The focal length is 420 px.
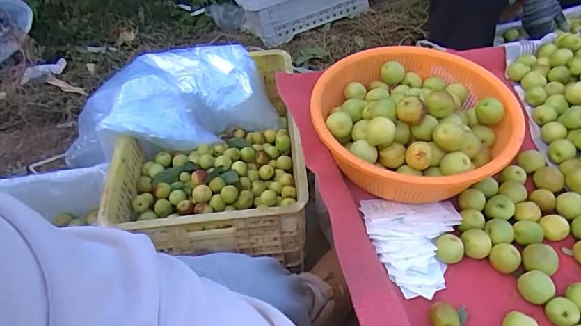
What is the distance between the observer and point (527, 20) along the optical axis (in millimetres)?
989

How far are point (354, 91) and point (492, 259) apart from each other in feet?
0.976

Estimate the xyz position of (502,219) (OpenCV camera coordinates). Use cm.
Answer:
(26.3, 7.0, 51.1)

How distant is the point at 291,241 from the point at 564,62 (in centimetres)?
55.9

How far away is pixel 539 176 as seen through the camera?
22.01 inches

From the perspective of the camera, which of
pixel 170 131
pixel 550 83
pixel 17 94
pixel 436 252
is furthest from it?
pixel 17 94

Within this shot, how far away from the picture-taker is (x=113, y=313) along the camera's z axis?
0.864 feet

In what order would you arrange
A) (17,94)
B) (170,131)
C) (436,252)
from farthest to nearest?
(17,94) > (170,131) > (436,252)

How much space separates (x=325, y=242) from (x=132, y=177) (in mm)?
433

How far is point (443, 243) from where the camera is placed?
48.5 centimetres

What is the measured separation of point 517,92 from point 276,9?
101.8cm

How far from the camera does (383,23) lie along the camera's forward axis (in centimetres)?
150.0

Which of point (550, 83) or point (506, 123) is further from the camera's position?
point (550, 83)

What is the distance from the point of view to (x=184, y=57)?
3.136ft

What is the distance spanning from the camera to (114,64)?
1325mm

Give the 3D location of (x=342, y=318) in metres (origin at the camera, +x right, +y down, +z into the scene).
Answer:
(0.093, 0.276, 0.739)

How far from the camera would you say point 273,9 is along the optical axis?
4.953 feet

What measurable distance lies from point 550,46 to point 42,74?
1352 millimetres

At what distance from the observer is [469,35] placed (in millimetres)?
987

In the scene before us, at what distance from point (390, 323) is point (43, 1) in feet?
5.309

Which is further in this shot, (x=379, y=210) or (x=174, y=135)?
(x=174, y=135)

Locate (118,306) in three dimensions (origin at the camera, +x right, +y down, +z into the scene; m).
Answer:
(-0.109, 0.091, 0.267)

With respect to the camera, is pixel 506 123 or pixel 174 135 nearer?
pixel 506 123
